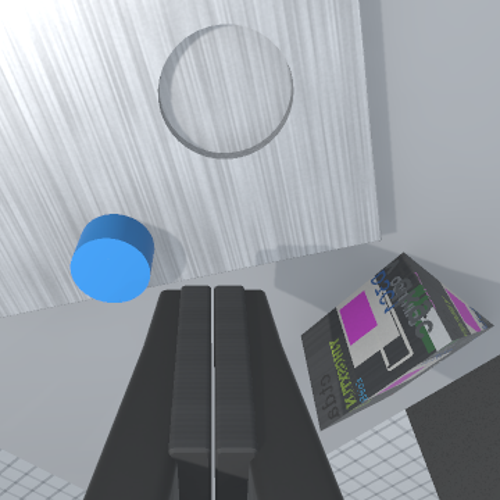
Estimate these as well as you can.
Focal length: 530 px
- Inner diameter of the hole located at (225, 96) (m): 0.033
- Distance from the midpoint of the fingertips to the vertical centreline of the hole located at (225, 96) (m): 0.042
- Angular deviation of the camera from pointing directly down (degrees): 34
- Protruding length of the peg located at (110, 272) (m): 0.013
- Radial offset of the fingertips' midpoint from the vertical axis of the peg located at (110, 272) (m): 0.027
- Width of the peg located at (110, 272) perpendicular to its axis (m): 0.021
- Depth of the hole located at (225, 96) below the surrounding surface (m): 0.004
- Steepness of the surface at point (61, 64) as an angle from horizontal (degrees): 0
